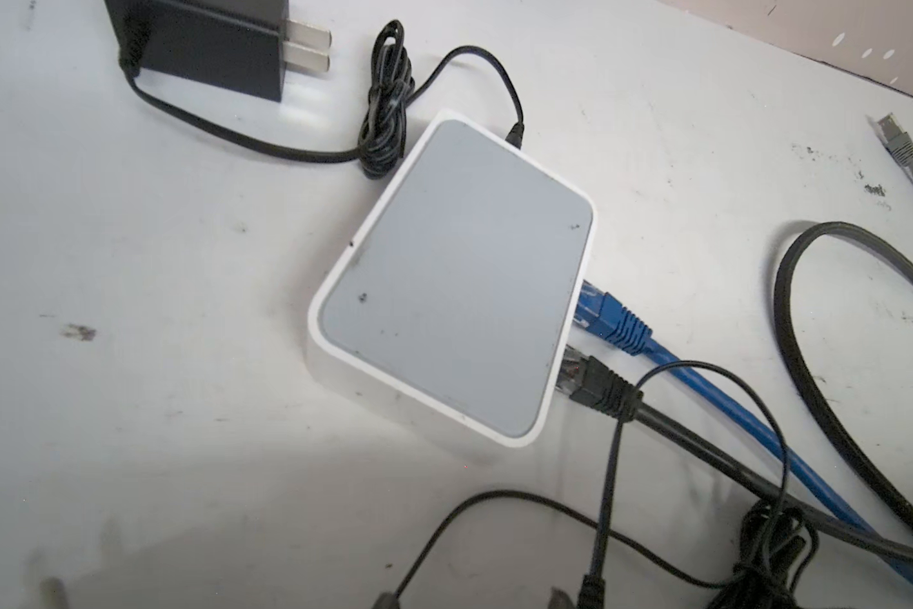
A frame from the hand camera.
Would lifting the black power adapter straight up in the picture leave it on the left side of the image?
Yes
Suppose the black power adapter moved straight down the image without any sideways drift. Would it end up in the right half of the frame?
No
